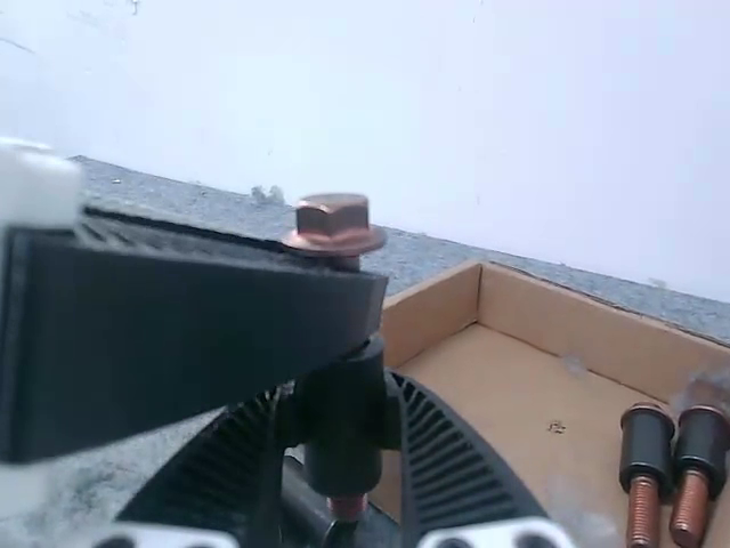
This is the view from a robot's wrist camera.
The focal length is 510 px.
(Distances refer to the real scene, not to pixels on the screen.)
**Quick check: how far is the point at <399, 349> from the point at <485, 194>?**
Roughly 211 millimeters.

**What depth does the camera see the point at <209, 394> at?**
Somewhere near 75 millimeters.

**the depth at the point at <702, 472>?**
195 millimeters or so.

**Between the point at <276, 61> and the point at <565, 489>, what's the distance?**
approx 421 millimeters

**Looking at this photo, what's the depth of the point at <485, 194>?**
The depth is 429 millimeters.

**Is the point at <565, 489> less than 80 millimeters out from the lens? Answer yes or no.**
No

